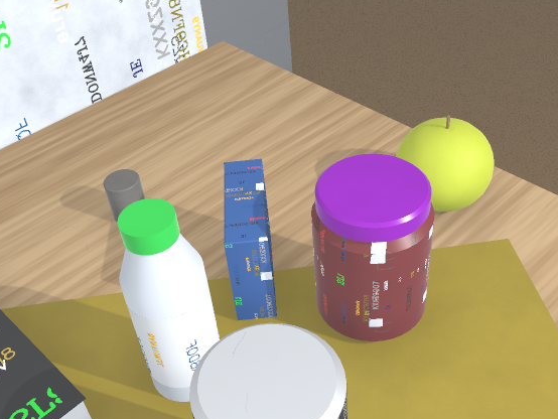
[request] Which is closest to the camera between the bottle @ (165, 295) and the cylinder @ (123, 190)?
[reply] Should be the bottle.
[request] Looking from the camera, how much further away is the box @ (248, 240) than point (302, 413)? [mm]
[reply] Just about 149 millimetres.
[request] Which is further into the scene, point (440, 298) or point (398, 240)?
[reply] Point (440, 298) lies farther out.
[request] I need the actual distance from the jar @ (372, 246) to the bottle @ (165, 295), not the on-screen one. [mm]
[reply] It comes to 118 millimetres.
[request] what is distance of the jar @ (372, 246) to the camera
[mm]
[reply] About 383 millimetres.
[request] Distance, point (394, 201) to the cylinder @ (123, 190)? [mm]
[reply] 236 millimetres or so.
